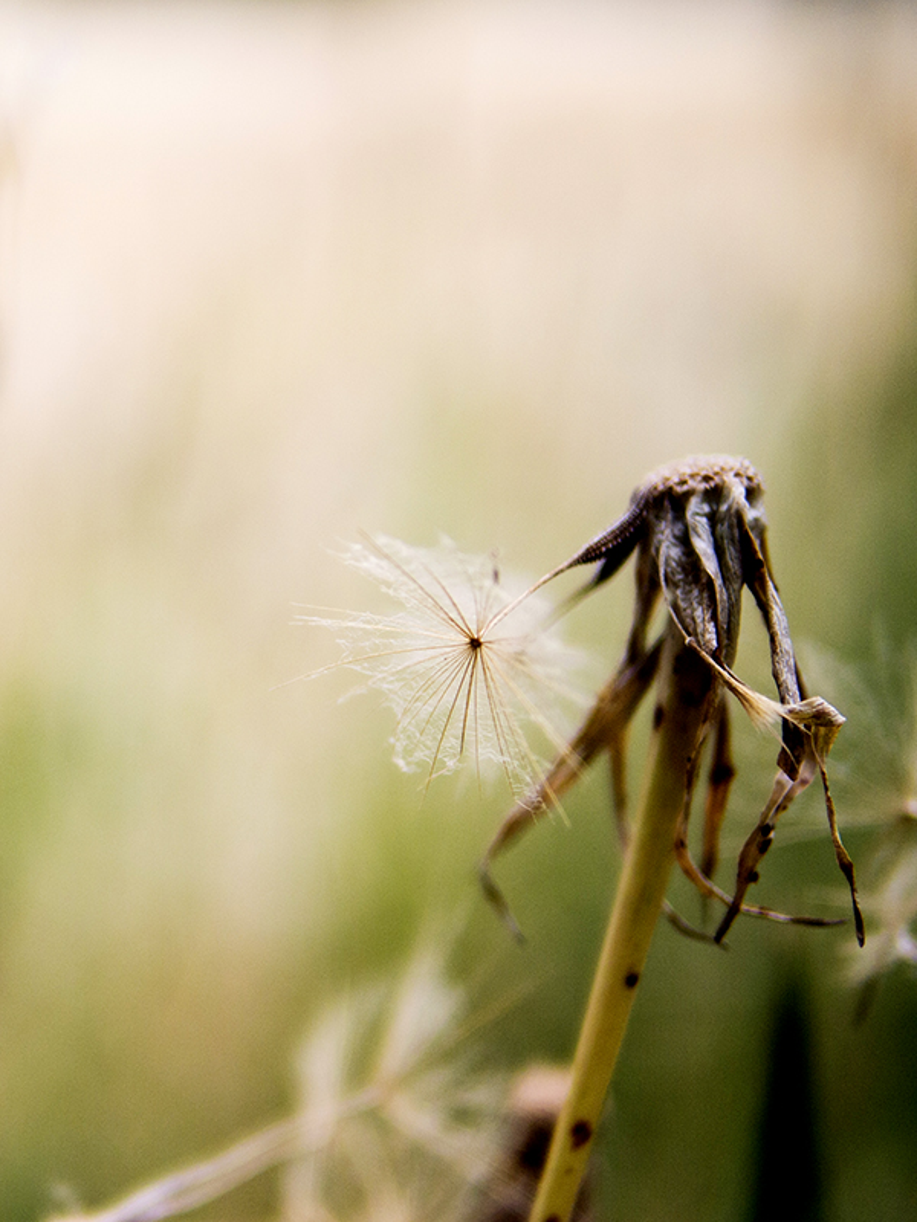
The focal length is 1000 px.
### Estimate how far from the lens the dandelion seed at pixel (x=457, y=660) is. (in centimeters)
Approximately 7.7cm

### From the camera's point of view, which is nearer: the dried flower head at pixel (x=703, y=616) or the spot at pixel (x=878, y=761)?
The dried flower head at pixel (x=703, y=616)

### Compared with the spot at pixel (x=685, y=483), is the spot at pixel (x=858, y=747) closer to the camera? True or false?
False

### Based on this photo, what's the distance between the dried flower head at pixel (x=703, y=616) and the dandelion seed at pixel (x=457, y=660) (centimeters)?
Approximately 1.9cm

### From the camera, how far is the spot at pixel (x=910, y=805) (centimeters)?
Approximately 9.8cm

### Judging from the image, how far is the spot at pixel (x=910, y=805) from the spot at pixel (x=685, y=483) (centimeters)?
Approximately 4.9cm

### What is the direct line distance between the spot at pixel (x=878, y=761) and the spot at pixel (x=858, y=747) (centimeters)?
Approximately 0.3cm

